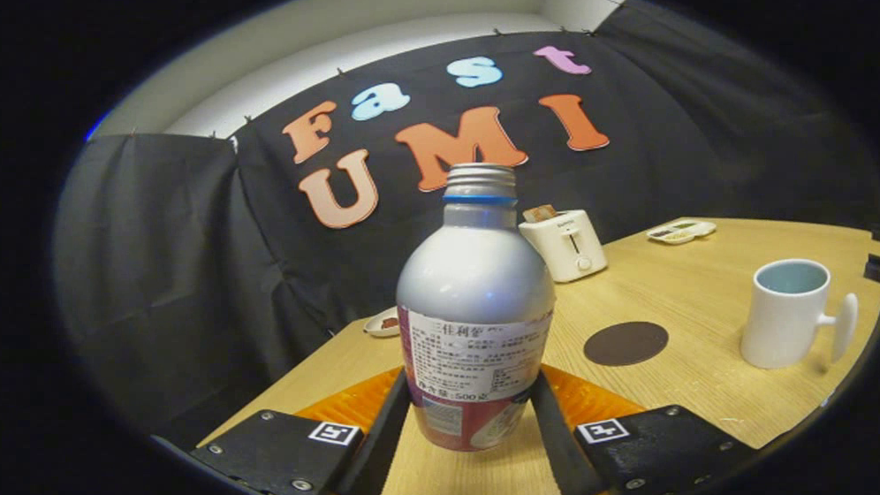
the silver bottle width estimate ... 6 cm
